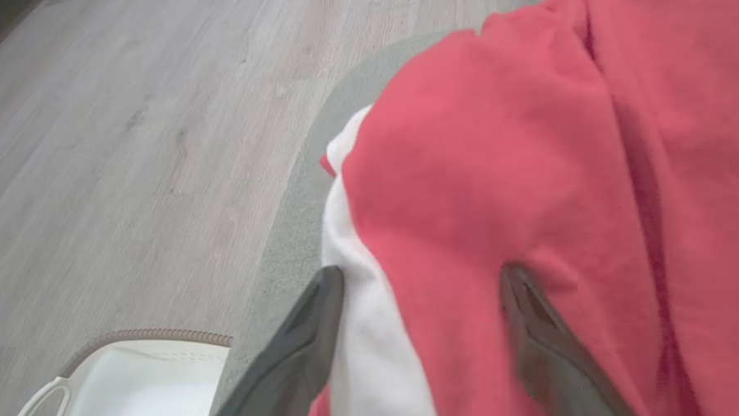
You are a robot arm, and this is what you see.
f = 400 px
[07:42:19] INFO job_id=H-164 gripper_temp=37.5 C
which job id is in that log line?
the job id is H-164.
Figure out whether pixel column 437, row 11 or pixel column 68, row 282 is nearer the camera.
pixel column 68, row 282
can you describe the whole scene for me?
a crumpled red cloth with a white part is draped over a grey surface with a rounded edge, and two dark gripper fingers reach in from the bottom. a pale wood-look floor fills the left side. in the bottom left corner there's part of a white item with a brownish ribbed edge.
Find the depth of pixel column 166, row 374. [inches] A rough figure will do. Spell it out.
twenty inches
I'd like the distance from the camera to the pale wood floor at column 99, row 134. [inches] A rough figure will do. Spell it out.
forty-four inches
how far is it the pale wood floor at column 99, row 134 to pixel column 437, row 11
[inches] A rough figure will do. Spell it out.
thirty-six inches
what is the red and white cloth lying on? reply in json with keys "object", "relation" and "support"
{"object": "red and white cloth", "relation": "on", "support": "grey surface with a rounded corner"}
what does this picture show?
a close-up from a gripper's camera of red and white fabric on a grey surface, with a light wood-look floor beyond it.
